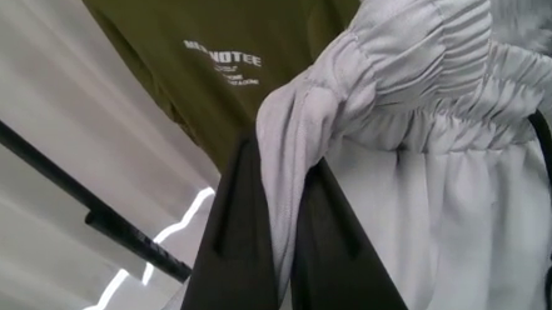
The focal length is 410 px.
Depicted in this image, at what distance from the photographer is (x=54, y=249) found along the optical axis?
1.231m

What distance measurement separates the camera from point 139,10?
570 millimetres

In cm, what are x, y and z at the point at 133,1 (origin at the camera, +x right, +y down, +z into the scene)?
(-20.5, -22.0, 55.8)

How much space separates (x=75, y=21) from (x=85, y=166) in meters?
0.437

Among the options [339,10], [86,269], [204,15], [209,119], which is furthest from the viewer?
[86,269]

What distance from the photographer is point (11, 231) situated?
3.678 ft

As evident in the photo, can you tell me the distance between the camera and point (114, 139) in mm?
1216

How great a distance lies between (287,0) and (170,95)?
0.344 meters

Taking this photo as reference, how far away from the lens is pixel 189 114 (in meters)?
0.747

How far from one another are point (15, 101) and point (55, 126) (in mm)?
125

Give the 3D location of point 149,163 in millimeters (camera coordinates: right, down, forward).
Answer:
(-426, 28, 1331)

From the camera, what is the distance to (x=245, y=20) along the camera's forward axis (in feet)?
1.630

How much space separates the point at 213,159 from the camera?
84.2 cm

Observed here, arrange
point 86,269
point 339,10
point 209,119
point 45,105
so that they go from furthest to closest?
point 86,269, point 45,105, point 209,119, point 339,10

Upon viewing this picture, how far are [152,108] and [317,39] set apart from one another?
0.876 metres

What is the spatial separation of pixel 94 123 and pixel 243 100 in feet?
2.327

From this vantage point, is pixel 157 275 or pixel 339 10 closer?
pixel 339 10

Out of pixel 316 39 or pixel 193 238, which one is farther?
pixel 193 238

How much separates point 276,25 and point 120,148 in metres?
0.914

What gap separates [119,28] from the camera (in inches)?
24.60

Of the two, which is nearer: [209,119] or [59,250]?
[209,119]

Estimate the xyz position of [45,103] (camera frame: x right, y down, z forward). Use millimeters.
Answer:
(-630, -142, 1047)

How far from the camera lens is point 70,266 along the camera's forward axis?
4.263 feet
